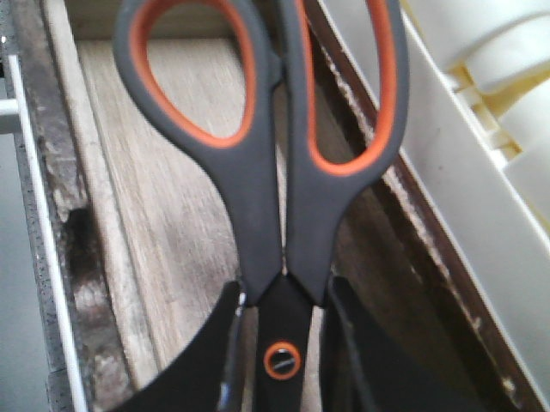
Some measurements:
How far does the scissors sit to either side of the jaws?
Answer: right 0.001 metres
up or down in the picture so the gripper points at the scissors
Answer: up
